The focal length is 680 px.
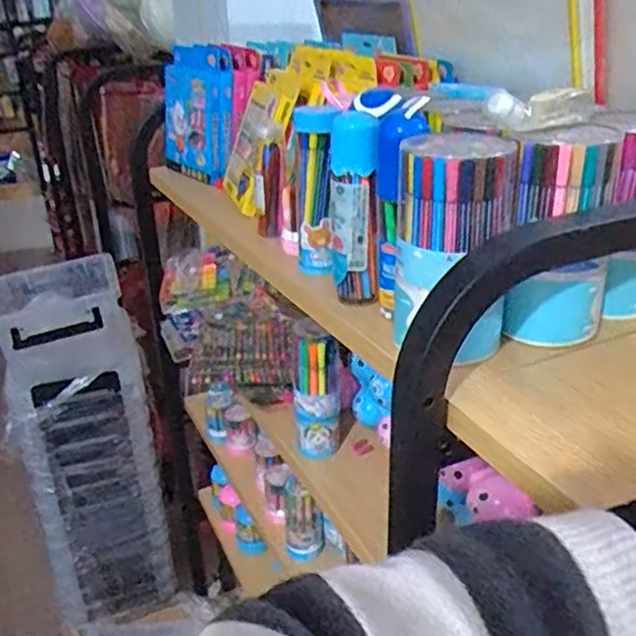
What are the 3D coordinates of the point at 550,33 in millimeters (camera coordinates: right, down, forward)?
(259, -316, 753)

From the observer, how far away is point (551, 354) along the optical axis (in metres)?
0.563

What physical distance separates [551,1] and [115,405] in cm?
96.8

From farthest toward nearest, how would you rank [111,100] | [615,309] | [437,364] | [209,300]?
[111,100] > [209,300] > [615,309] > [437,364]

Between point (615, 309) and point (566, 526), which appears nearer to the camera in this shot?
point (566, 526)

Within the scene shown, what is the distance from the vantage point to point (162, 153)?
116.4 cm

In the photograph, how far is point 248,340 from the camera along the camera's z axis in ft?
3.274

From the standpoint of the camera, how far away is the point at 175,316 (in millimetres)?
1115

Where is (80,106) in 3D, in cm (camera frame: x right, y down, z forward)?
(-79.6, -71.1, 226.8)

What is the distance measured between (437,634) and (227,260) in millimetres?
1038

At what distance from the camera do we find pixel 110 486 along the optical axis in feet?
4.392

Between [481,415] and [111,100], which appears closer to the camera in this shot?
[481,415]

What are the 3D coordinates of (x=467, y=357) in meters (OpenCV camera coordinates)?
(0.121, 0.032, 0.545)

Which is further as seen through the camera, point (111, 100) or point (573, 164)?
point (111, 100)

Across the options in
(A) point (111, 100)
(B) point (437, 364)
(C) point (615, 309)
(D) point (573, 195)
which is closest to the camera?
(B) point (437, 364)

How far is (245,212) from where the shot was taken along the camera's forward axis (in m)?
0.900

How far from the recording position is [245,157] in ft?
3.219

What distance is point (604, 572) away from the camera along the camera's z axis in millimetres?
293

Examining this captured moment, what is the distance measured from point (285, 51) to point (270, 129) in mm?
315

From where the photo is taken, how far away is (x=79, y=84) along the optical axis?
7.990ft

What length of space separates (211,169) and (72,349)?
0.409 metres

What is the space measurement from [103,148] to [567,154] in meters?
2.090

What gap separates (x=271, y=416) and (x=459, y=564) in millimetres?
616
